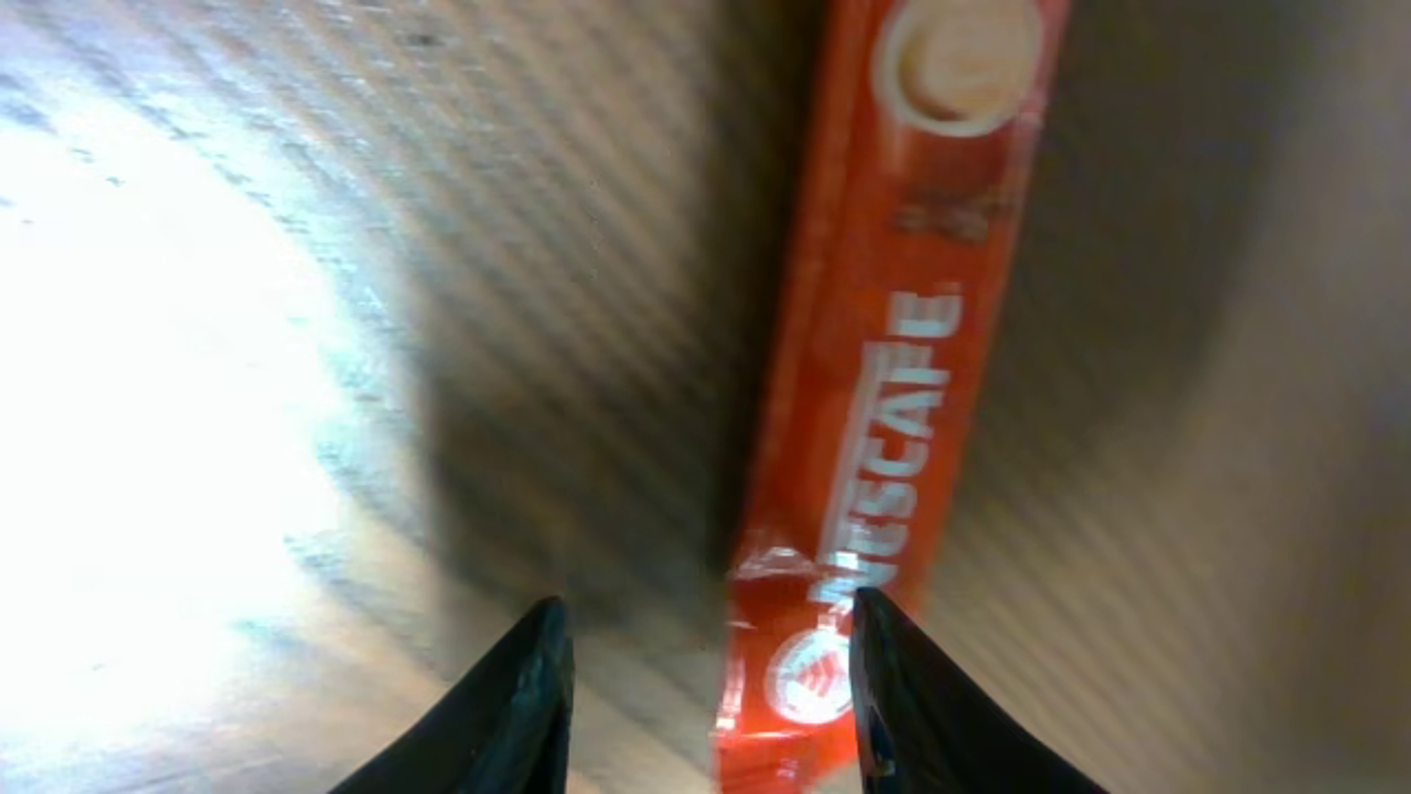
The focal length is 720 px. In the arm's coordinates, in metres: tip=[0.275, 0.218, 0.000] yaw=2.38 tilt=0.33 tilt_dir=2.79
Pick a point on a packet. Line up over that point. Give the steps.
Packet: at (938, 65)
Where the gripper would land: (674, 606)
Offset right in the image: about 0.026 m
Offset up in the image: about 0.072 m
Image right, in the arm's axes = (cos(yaw), sin(yaw)) = (cos(2.38), sin(2.38)) = (-0.724, 0.690)
Image up, in the arm's axes = (-sin(yaw), cos(yaw)) = (-0.690, -0.724)
Move = offset right * image right + offset up * image up = 0.026 * (-0.724, 0.690) + 0.072 * (-0.690, -0.724) = (-0.069, -0.034) m
Target = tip + move = (0.275, 0.218) + (-0.069, -0.034) = (0.206, 0.184) m
Length of the move = sqrt((-0.069)^2 + (-0.034)^2) = 0.077 m
Lined up already (within 0.02 m)? 0.077 >= 0.02, so no
